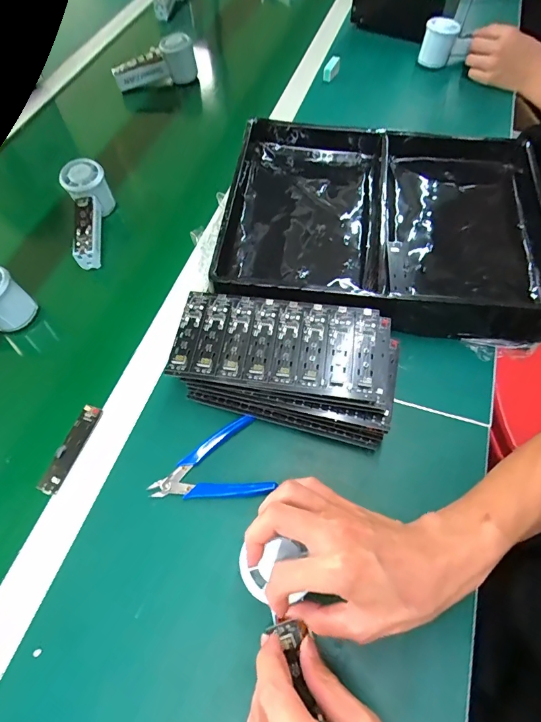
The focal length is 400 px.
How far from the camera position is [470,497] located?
30.9 centimetres

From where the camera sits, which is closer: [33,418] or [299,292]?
[299,292]

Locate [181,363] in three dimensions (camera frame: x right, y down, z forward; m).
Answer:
(-0.085, 0.003, 0.379)

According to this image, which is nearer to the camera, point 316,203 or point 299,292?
point 299,292

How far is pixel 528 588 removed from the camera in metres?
0.384

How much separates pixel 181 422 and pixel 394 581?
0.798 ft

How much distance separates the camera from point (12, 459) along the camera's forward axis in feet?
2.109

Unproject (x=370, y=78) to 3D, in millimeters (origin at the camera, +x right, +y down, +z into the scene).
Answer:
(212, -598, 849)

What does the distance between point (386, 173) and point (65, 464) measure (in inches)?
20.46

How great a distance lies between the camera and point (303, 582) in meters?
0.252

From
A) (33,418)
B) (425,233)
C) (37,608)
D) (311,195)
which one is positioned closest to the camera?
(37,608)

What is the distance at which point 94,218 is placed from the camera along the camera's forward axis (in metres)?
0.540

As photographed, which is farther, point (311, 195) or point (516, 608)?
point (311, 195)

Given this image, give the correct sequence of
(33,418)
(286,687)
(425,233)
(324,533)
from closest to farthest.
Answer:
(286,687) < (324,533) < (425,233) < (33,418)

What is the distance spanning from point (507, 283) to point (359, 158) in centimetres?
25.9

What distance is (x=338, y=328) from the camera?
1.293 feet

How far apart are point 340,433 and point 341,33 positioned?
2.886 ft

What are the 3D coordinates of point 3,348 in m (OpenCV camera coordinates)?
(-0.379, -0.018, 0.568)

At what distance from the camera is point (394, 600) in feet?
0.814

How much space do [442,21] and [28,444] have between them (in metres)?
1.025

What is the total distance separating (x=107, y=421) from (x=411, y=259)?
0.379 metres

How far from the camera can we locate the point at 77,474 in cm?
39.4

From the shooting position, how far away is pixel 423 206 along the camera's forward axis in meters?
0.507
